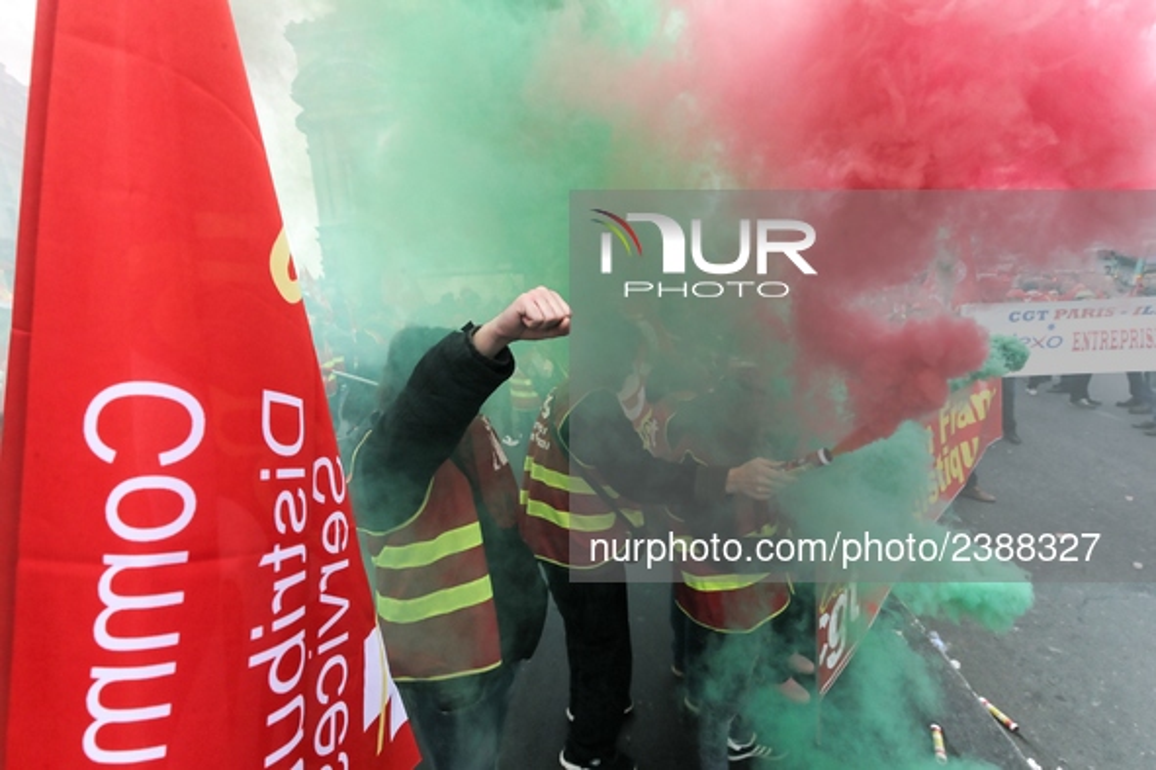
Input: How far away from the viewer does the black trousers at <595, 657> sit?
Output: About 2.51 m.
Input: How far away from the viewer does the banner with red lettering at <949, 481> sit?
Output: About 2.54 m.
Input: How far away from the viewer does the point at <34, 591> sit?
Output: About 1.29 m.
